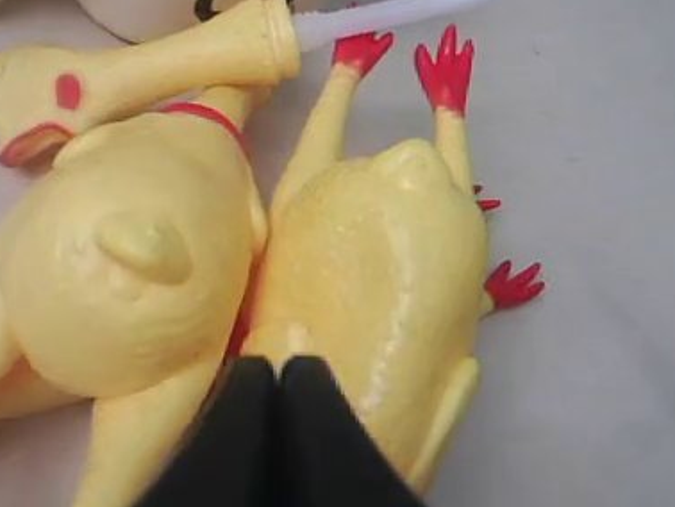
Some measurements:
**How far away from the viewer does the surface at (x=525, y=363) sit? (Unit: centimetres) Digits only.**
48

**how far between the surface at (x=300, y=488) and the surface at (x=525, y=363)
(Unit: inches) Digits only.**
16

